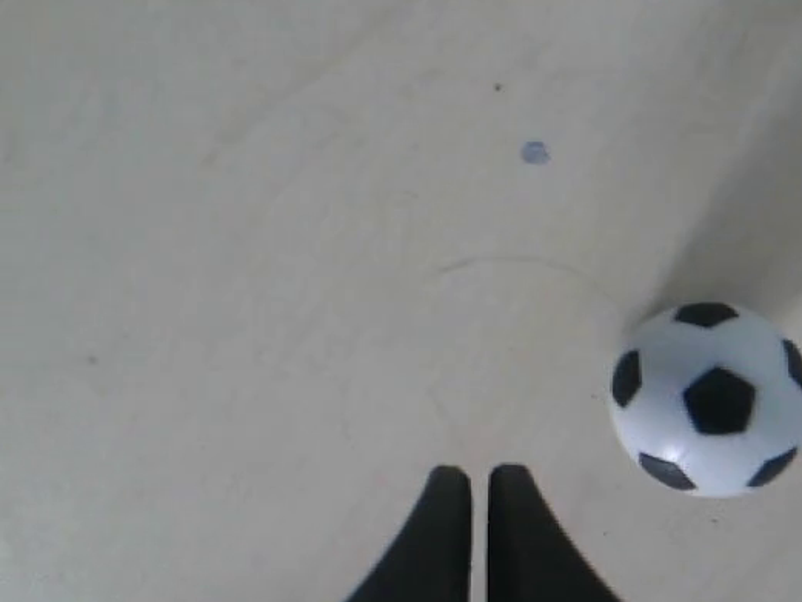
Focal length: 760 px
In the real world, how wide is the soccer ball at column 711, row 399?
I'd estimate 1.3 inches.
